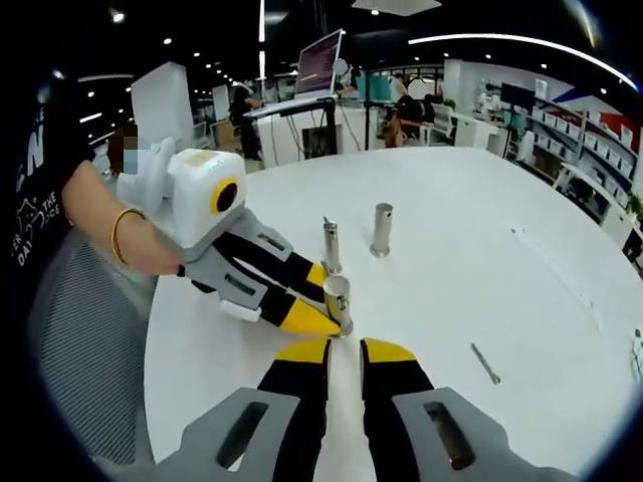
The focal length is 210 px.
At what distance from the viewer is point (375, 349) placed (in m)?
0.092

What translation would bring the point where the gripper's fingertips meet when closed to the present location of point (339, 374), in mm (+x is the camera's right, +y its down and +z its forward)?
(-1, 47, 31)

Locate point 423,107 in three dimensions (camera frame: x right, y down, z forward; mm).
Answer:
(1017, -1578, 1923)

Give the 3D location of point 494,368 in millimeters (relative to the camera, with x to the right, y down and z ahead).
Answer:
(153, 118, 134)

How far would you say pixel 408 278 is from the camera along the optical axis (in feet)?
0.762

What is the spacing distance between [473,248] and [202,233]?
0.323 metres

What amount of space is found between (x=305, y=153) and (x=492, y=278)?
234.2 cm

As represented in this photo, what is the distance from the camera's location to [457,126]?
256.6cm

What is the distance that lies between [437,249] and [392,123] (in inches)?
83.40

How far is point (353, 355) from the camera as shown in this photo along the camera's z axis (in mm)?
169

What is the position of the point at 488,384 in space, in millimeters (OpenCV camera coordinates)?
(141, 128, 124)

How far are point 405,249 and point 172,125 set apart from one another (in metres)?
3.517

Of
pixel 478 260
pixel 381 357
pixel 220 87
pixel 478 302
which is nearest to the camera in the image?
pixel 381 357

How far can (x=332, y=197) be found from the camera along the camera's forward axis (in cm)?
38.8

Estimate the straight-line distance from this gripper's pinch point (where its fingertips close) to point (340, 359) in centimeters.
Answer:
5.6

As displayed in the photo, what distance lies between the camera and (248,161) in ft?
9.989

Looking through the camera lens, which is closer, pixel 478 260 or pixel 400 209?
pixel 478 260

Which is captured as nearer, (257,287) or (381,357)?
(381,357)

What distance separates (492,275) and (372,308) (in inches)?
6.76

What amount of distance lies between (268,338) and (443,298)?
0.612 feet

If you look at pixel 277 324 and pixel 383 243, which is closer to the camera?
pixel 277 324

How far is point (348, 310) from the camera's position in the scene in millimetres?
161

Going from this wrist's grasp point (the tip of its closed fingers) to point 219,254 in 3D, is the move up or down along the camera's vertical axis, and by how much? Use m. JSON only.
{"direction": "up", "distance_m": 0.054}

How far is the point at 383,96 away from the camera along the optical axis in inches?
56.43

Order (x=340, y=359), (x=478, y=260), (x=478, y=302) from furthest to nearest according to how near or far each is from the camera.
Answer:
(x=478, y=260) > (x=478, y=302) > (x=340, y=359)

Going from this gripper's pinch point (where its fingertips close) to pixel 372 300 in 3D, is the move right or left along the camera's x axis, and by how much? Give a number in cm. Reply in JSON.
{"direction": "right", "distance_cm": 3.5}

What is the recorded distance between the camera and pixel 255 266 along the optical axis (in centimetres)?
18.5
